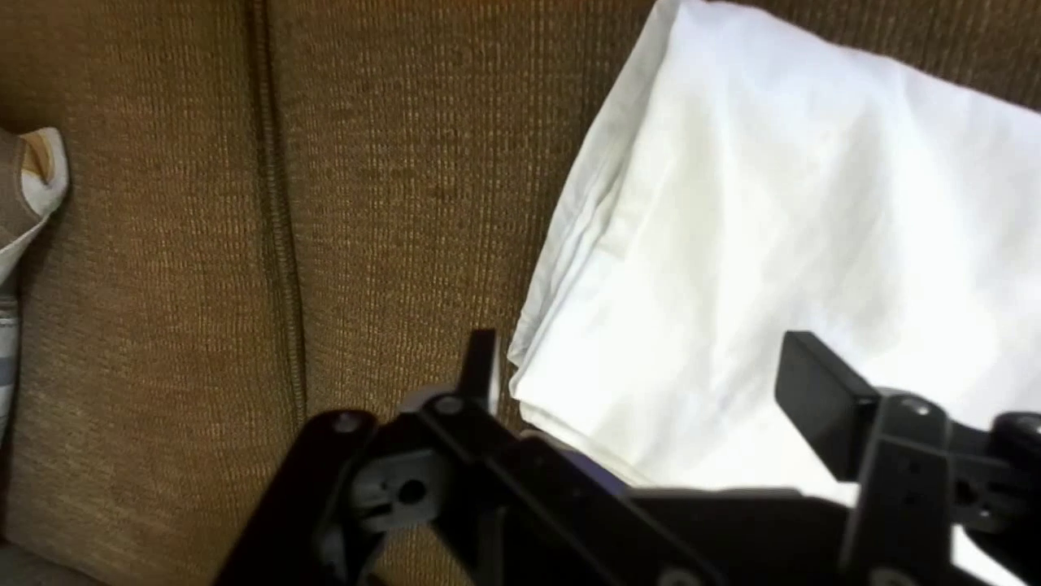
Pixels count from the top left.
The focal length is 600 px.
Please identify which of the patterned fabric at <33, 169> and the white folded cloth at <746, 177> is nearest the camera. white folded cloth
